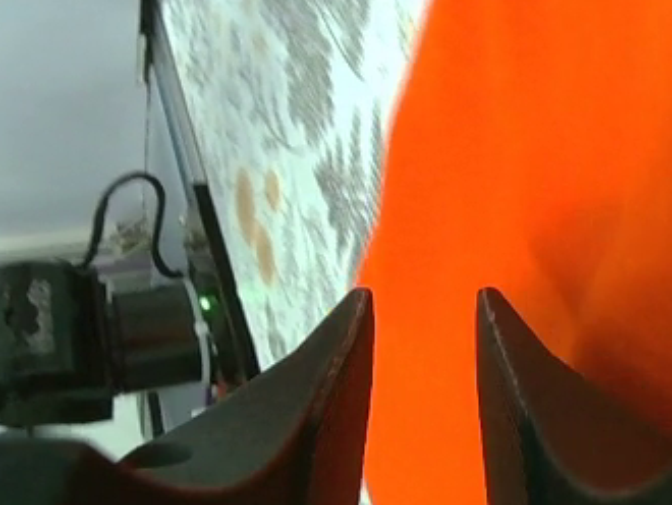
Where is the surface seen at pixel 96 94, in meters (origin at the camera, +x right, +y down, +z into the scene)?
(-0.207, -0.138, 0.716)

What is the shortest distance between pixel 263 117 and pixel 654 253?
26.7 cm

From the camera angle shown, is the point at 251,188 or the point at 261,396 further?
the point at 251,188

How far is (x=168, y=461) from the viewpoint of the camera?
0.244ft

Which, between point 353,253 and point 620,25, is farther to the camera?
point 353,253

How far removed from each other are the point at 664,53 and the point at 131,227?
2.375 feet

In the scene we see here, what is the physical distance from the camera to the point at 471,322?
18.5 cm

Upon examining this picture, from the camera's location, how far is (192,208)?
550mm

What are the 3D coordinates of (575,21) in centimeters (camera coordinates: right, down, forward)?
(4.4, -4.3, 14.2)

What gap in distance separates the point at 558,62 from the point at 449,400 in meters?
0.09

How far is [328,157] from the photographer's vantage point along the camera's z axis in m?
0.30

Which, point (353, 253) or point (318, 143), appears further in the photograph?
point (318, 143)

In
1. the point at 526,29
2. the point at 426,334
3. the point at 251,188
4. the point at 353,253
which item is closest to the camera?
the point at 526,29

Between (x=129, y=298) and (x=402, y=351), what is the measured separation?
300 millimetres

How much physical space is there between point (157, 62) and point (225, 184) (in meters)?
0.25

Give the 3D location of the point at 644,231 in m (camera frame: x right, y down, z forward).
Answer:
(0.053, -0.004, 0.133)

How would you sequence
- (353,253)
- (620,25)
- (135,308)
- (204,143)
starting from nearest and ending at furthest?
(620,25) → (353,253) → (135,308) → (204,143)

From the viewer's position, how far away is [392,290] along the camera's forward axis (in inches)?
8.21

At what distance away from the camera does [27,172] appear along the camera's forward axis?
0.76 meters

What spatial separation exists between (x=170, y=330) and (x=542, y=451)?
411 millimetres

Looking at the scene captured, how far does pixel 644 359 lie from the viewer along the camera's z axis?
139mm

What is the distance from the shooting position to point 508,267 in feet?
0.56

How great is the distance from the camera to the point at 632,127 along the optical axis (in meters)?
0.13
